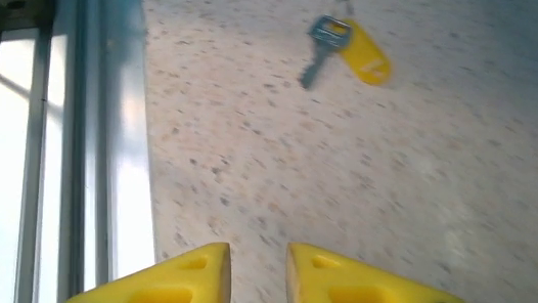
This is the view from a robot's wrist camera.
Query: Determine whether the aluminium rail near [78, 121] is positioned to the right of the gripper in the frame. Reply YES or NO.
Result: NO
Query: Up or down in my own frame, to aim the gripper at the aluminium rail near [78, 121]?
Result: down
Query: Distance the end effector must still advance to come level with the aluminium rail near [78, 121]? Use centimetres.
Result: 12.6
